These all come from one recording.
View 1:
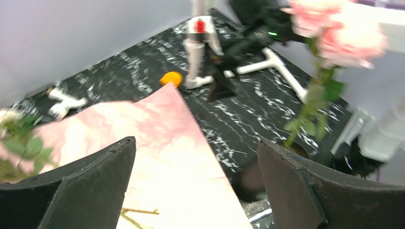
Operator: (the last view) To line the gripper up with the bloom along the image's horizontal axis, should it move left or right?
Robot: Right
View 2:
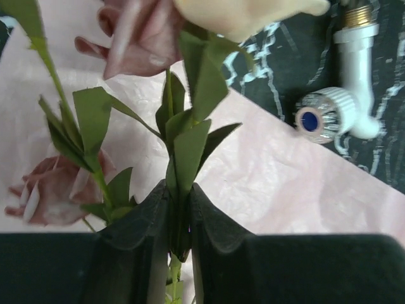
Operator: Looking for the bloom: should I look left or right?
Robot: Left
